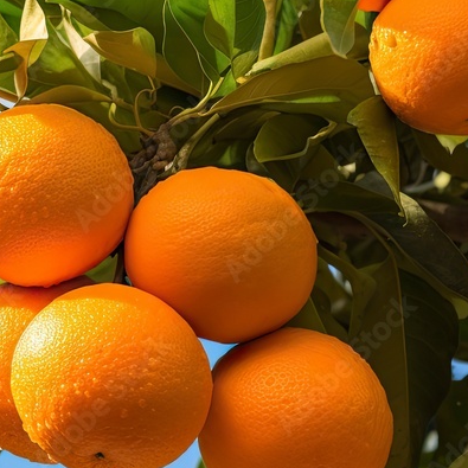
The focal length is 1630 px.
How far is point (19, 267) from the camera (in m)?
0.64
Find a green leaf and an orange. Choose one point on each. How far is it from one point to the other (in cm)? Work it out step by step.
Green leaf: pixel (406, 359), depth ≈ 71.6 cm
Orange: pixel (110, 383), depth ≈ 59.4 cm
Gap across the image ≈ 13.7 cm
Depth gap = 71.6 − 59.4 = 12.2 cm
Distance = √(gap across the image² + depth gap²) = √(13.7² + 12.2²) = 18.3 cm
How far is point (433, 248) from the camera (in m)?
0.68
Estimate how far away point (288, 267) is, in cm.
62.0
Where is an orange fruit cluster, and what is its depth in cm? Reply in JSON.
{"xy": [151, 328], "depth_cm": 59.9}
